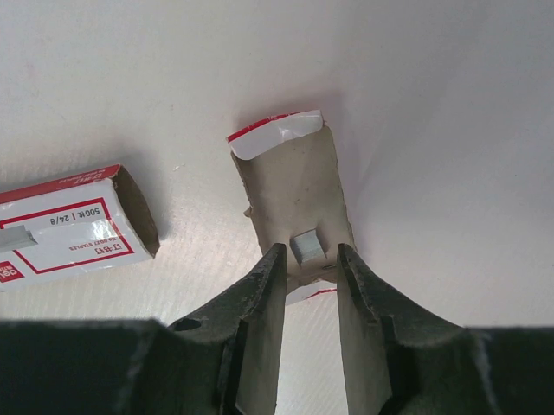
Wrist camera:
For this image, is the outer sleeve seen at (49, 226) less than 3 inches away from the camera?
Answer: no
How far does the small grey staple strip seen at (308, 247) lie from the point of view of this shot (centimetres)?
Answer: Roughly 15.5 centimetres from the viewpoint.
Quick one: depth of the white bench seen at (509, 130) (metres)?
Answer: Estimated at 0.141 metres.
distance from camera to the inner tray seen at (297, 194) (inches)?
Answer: Estimated at 5.8 inches.
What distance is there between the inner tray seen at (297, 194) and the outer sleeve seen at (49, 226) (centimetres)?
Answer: 9.4 centimetres or so.
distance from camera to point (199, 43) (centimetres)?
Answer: It's roughly 13.7 centimetres from the lens.
